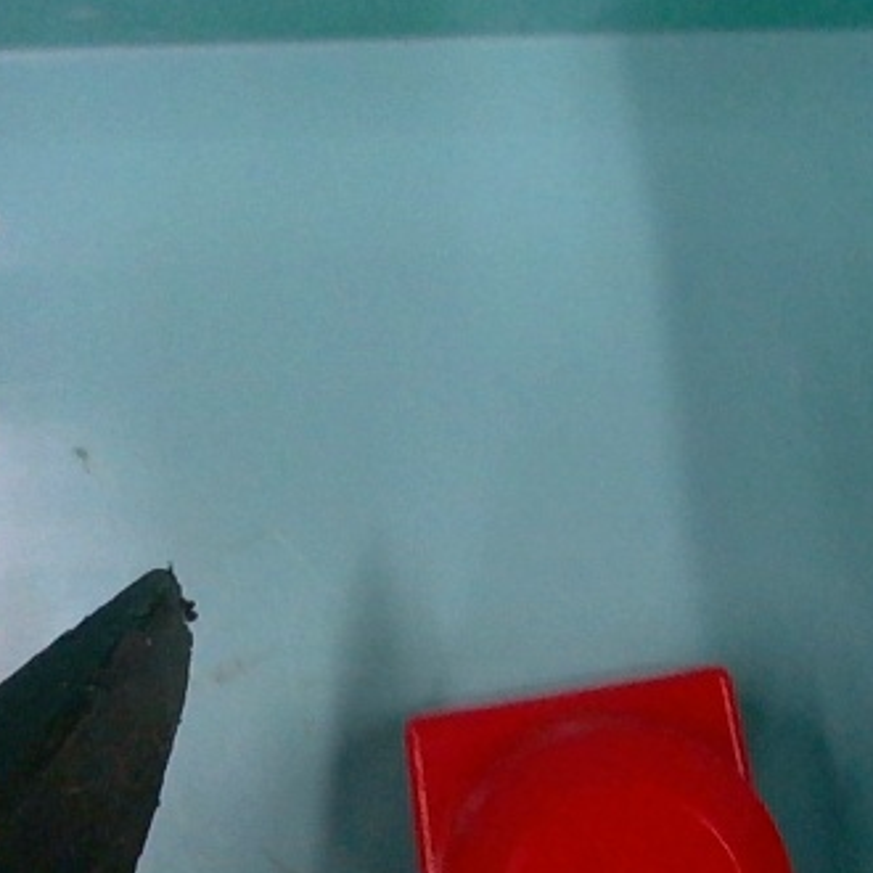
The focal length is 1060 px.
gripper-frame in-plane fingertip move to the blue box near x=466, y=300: Left by 19 mm and up by 7 mm
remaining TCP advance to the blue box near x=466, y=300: 55 mm
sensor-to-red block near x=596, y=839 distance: 104 mm
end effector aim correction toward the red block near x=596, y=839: Left by 3 mm and down by 21 mm
